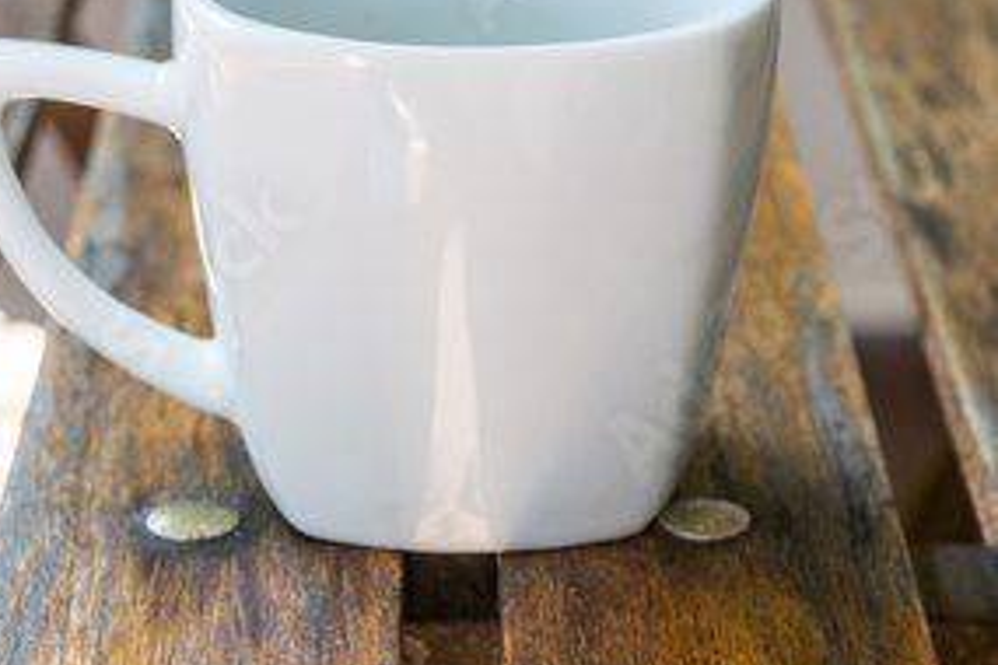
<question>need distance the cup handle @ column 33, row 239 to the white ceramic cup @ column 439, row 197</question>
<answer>~6.8 centimetres</answer>
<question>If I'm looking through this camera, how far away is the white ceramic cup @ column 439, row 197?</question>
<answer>40.0 centimetres from the camera.</answer>
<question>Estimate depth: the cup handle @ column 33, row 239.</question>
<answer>About 43.6 centimetres.</answer>
